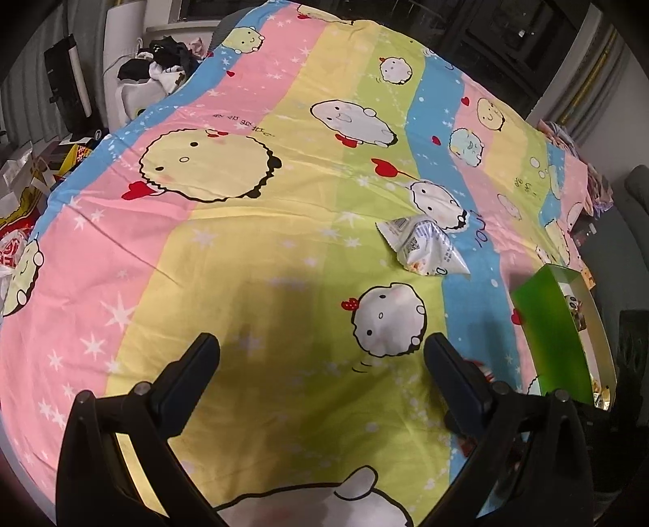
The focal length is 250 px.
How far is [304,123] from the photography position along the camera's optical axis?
1.064ft

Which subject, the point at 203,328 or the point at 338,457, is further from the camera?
the point at 203,328

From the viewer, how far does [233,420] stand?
11.3 cm

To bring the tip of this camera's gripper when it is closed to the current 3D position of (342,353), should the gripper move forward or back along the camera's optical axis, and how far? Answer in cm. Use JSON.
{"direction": "forward", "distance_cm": 2.9}

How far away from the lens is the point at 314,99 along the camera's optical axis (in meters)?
0.386

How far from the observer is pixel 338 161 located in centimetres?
28.7

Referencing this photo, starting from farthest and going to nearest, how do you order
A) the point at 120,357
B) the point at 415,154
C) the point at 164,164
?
1. the point at 415,154
2. the point at 164,164
3. the point at 120,357

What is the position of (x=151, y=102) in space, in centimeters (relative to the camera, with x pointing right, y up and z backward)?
(-35.5, 33.2, -33.0)

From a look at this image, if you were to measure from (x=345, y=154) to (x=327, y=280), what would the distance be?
7.74 inches

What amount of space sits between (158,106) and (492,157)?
0.706 m

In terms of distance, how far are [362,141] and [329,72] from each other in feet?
0.674

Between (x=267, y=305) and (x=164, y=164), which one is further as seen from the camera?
(x=164, y=164)

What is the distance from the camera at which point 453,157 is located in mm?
457

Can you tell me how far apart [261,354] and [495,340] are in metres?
0.227

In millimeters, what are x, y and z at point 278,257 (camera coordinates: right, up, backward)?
(-35, 6, -188)

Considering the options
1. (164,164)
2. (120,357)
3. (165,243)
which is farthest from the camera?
(164,164)

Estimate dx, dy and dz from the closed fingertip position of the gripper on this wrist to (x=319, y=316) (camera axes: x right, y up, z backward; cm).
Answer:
(-0.4, -0.1, -4.1)

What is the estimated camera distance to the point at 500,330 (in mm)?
216

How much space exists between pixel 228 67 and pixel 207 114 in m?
0.167

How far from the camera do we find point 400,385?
15.6 cm

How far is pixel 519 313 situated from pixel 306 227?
0.914 ft

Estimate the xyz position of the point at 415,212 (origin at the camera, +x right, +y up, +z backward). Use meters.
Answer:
(0.109, 0.064, -0.280)

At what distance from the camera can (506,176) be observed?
1.613 feet

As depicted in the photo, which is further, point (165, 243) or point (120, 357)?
point (165, 243)

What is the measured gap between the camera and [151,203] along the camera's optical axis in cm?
16.5

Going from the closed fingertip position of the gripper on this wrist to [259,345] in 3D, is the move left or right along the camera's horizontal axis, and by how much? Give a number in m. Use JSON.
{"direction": "left", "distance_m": 0.041}

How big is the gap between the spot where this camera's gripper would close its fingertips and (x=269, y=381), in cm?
4.8
